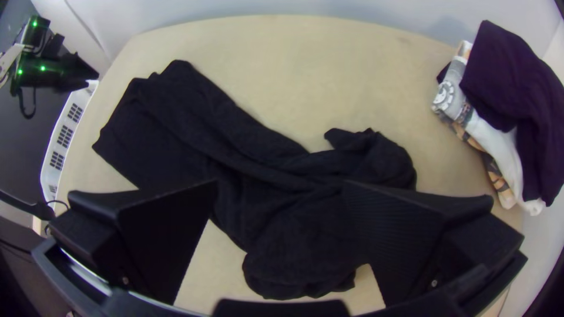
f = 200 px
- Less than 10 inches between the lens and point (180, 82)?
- no
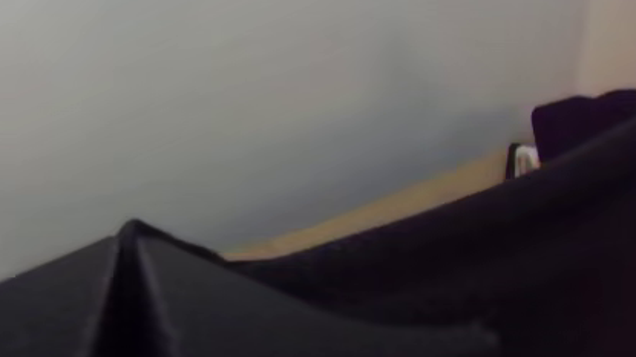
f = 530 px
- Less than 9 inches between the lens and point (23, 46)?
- no
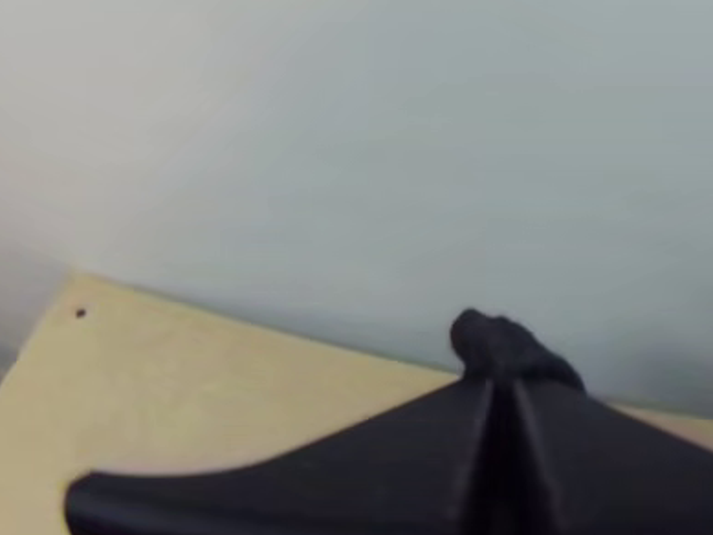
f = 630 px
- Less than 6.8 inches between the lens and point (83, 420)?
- no
